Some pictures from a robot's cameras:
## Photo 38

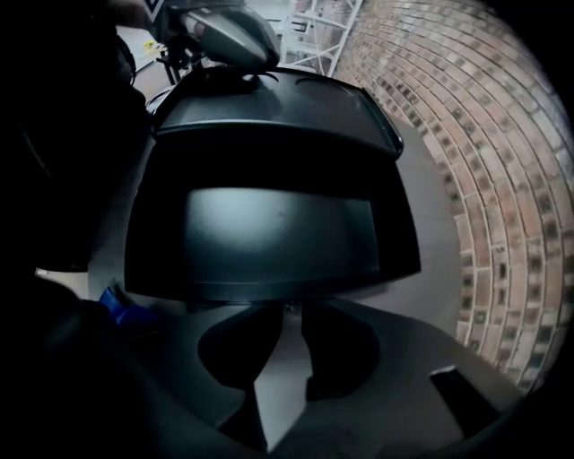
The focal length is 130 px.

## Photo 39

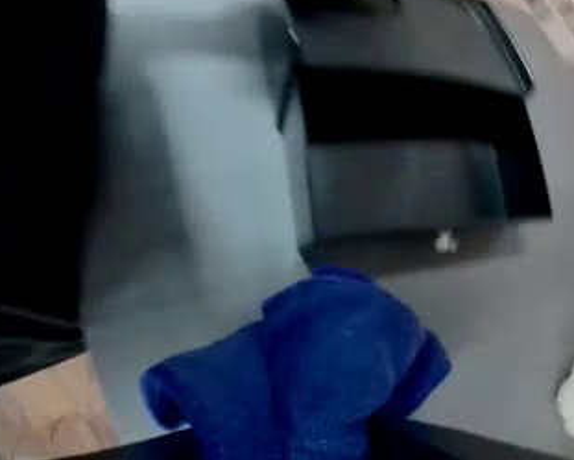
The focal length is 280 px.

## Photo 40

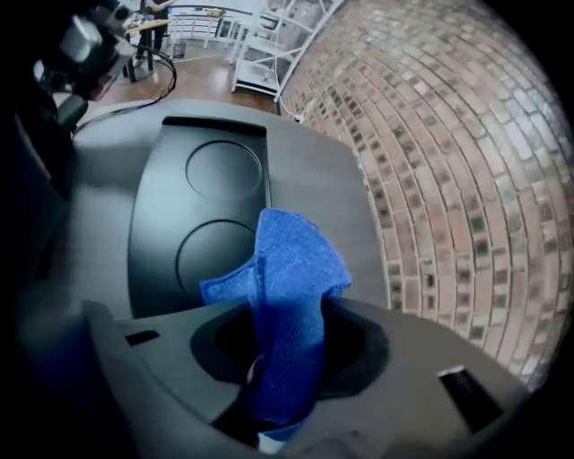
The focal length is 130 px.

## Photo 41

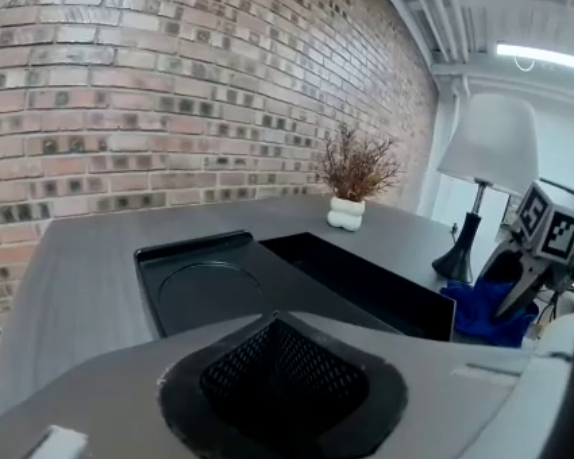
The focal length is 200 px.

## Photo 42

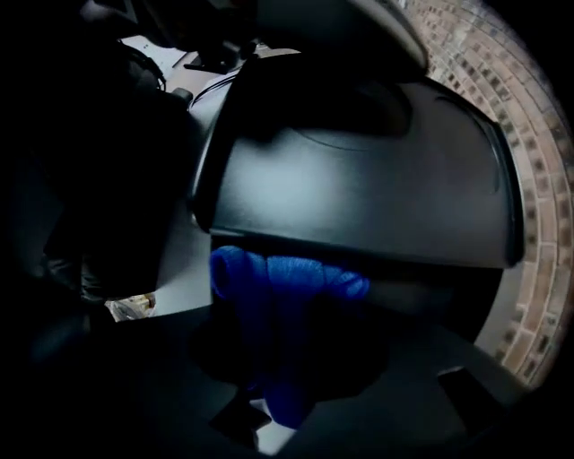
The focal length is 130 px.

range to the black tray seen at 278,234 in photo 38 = 145mm
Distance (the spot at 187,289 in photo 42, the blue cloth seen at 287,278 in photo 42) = 163mm
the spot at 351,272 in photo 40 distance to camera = 287mm
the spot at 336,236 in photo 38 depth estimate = 157mm
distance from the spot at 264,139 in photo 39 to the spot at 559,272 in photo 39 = 384mm
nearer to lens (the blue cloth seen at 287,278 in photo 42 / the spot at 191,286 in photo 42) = The blue cloth seen at 287,278 in photo 42
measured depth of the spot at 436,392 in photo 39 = 202mm
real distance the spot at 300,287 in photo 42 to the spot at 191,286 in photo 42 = 158mm
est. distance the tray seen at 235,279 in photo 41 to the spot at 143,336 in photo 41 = 118mm
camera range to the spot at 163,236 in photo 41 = 358mm
